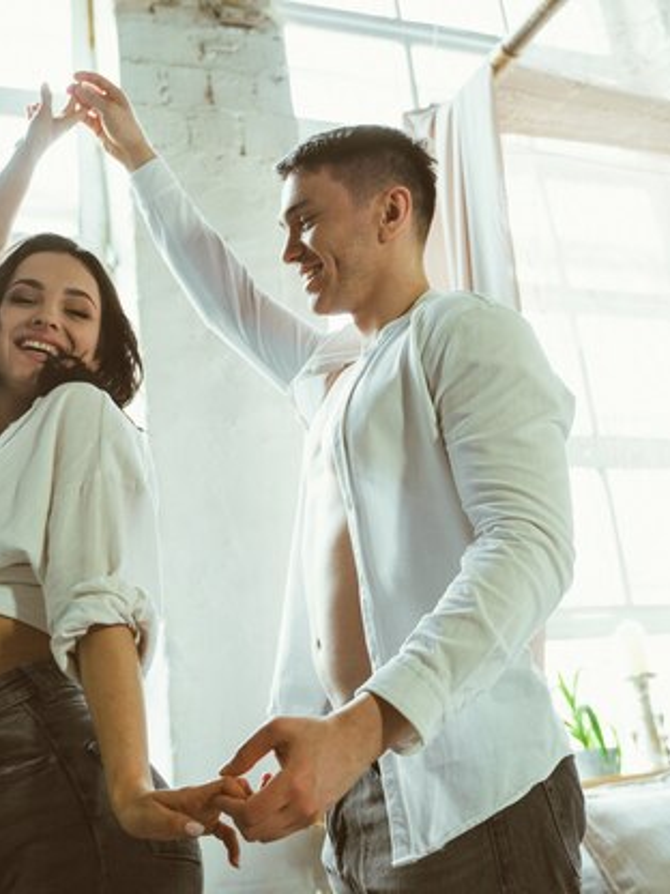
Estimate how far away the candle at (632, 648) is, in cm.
328.7
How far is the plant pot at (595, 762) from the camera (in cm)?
307.8
